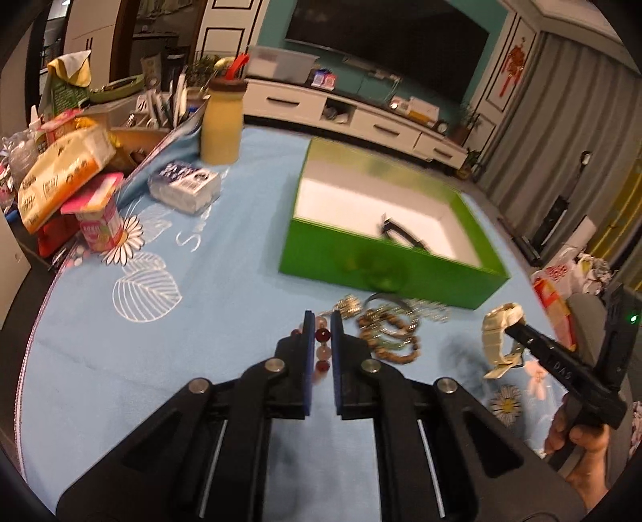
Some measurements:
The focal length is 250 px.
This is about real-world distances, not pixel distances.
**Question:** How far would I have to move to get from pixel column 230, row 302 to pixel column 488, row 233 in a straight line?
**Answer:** approximately 57.0 centimetres

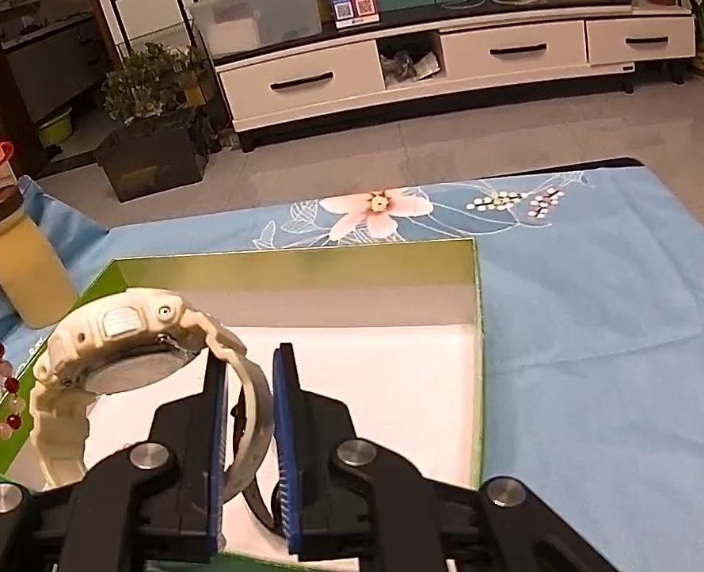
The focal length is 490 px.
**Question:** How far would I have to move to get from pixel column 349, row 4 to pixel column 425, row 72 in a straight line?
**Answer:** approximately 38.8 centimetres

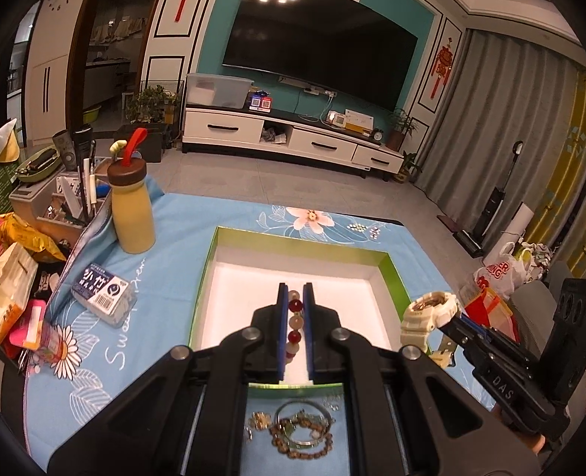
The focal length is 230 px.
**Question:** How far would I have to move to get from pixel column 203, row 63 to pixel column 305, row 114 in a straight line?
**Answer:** approximately 103.8 centimetres

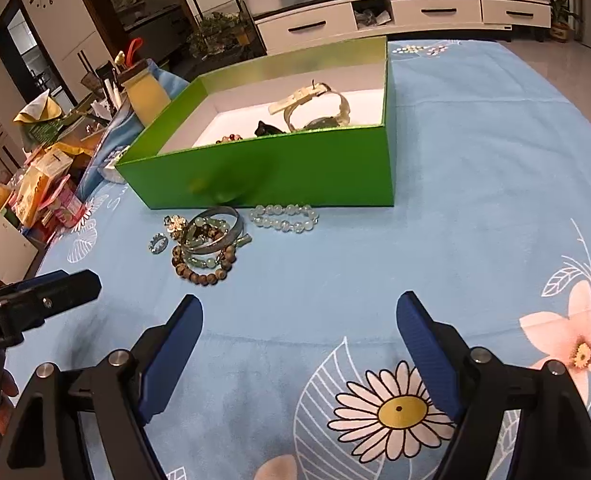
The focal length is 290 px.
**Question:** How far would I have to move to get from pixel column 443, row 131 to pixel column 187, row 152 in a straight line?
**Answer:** approximately 24.2 centimetres

